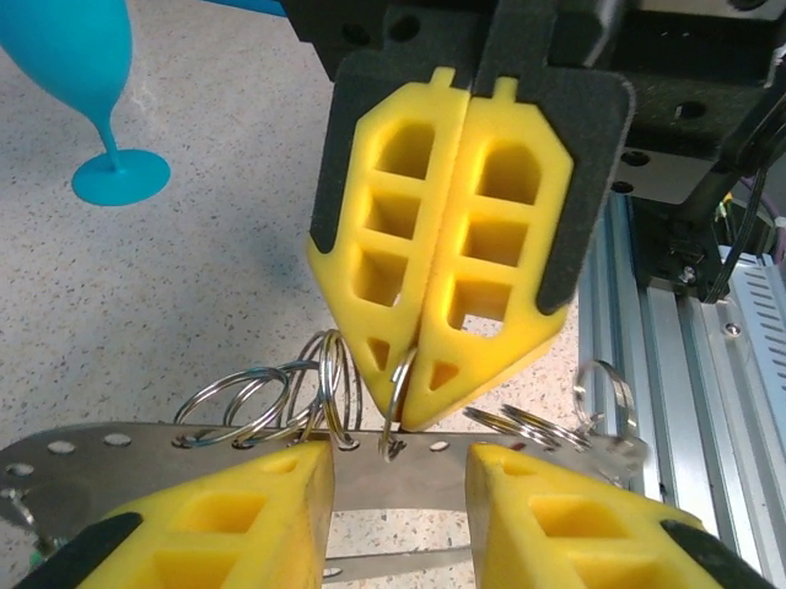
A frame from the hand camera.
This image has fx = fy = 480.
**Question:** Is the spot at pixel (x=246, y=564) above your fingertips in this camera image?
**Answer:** No.

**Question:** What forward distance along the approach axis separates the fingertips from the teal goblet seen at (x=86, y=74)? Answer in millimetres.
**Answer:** 266 millimetres in the pointing direction.

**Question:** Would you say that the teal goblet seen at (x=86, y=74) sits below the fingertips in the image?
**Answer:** No.

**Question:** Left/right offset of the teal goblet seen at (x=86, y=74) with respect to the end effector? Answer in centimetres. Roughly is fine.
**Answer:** Roughly 20 centimetres to the left.

